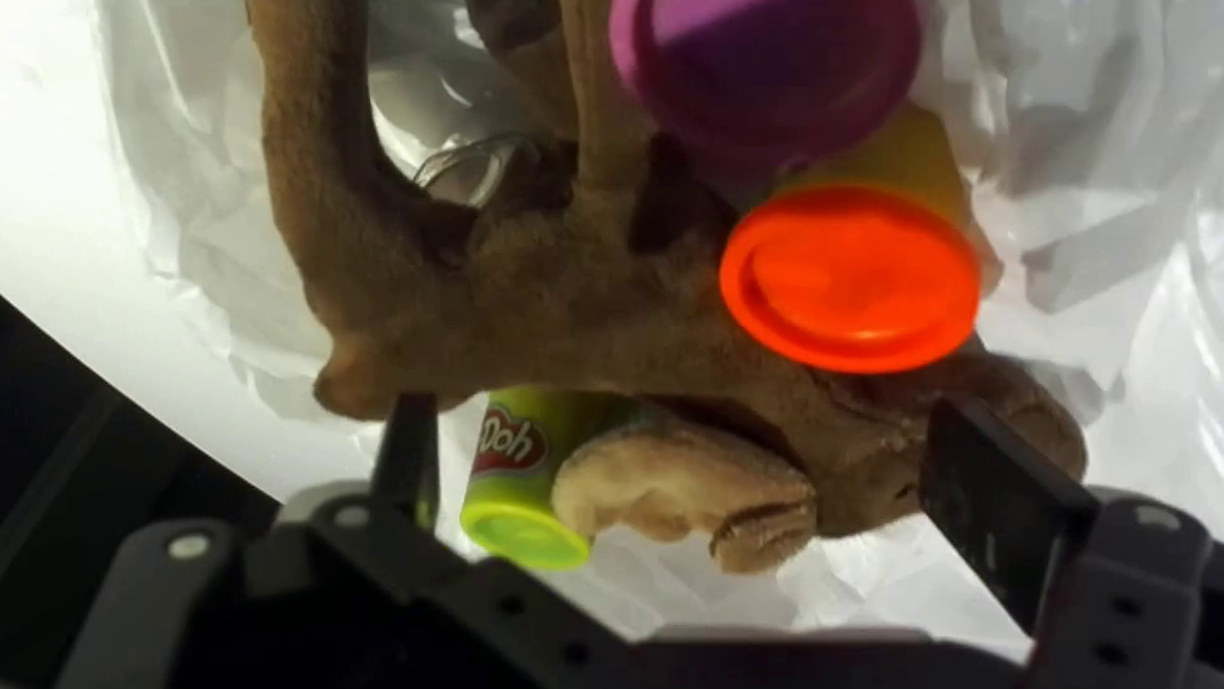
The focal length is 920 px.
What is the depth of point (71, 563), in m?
1.25
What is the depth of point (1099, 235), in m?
0.19
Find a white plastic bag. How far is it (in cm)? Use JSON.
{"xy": [1095, 96], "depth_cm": 16.2}
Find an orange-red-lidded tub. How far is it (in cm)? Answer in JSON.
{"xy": [852, 278], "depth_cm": 18.7}
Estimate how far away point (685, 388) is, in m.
0.21
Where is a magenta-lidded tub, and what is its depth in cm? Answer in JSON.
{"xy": [770, 21], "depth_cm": 15.1}
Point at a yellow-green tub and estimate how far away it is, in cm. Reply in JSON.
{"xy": [526, 492], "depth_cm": 23.9}
